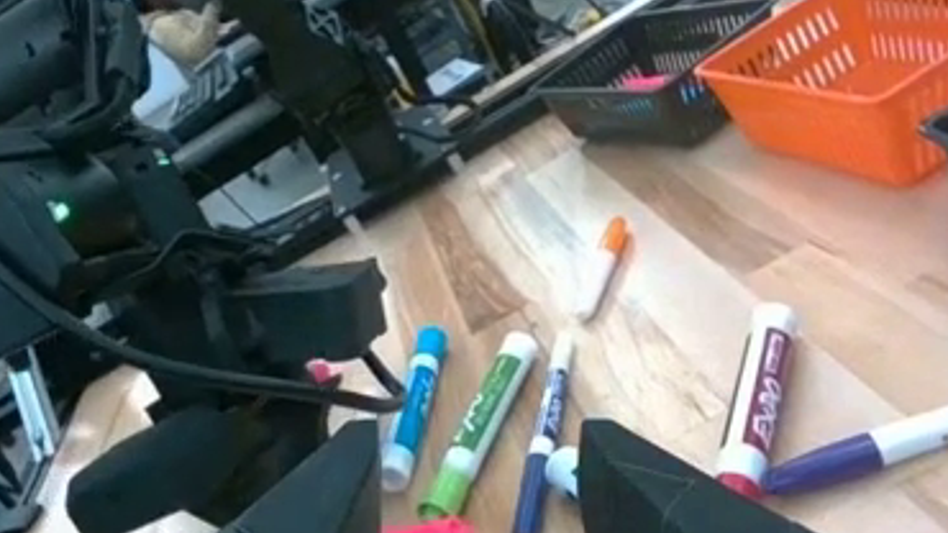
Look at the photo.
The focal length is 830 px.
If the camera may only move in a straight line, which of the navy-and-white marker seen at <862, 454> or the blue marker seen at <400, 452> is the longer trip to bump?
The blue marker.

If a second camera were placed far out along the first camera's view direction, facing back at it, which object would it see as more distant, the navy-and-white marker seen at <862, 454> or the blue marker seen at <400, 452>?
The navy-and-white marker.

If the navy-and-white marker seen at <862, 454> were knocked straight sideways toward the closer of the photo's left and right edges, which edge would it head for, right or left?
Right.

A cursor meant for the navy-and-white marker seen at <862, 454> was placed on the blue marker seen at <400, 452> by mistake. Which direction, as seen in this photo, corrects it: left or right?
Right.

